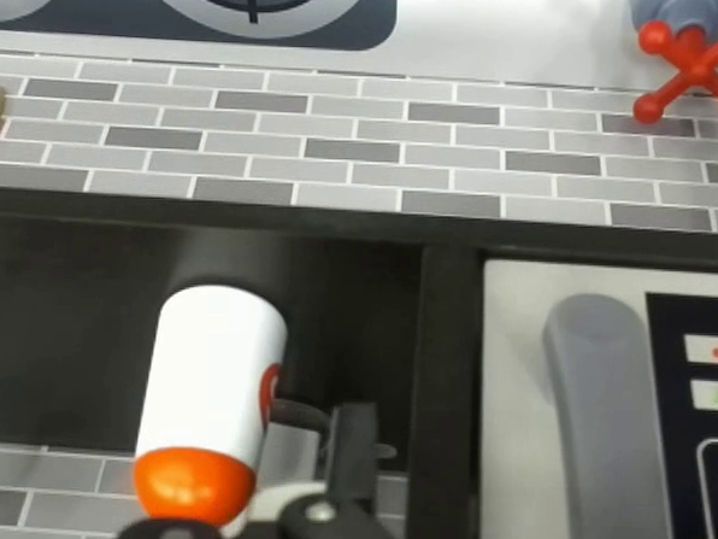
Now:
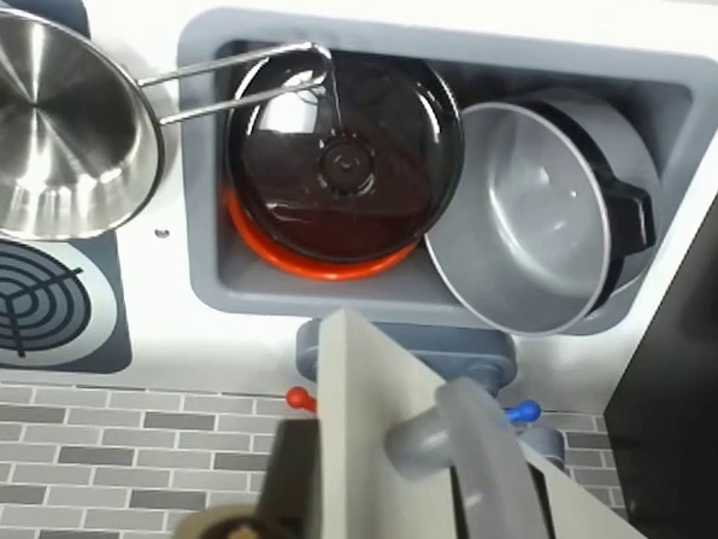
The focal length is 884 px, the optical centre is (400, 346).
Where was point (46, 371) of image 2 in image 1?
[281, 48]
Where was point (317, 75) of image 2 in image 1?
out of view
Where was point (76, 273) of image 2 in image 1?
out of view
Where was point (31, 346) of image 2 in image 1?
[267, 4]
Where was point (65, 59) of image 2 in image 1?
out of view
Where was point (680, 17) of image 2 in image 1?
out of view
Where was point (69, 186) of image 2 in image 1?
out of view
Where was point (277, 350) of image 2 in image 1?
[595, 7]
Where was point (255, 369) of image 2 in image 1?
[557, 43]
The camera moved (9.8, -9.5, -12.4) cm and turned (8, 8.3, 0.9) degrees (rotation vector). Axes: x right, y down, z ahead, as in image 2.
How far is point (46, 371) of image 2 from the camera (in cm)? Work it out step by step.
Same point in image 1: (281, 48)
Lens distortion: small
With the camera's turn undone = (281, 48) rotated by (-8, -8.3, -0.9) degrees = (150, 176)
Parallax in y = 176 - 371 = -195 px
Pixels from centre = 176 - 346 = -170 px
Depth = (focal length × move down - pixels from centre × move ahead) / parallax = (884 × (-9.5) - (-170) × (-12.4)) / (-195) = (-8398 - 2108) / (-195) = -10506 / (-195) = 53.9 cm
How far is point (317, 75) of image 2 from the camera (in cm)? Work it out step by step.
Same point in image 1: out of view, so can't triangulate
Depth by eye ≈ 38.8 cm
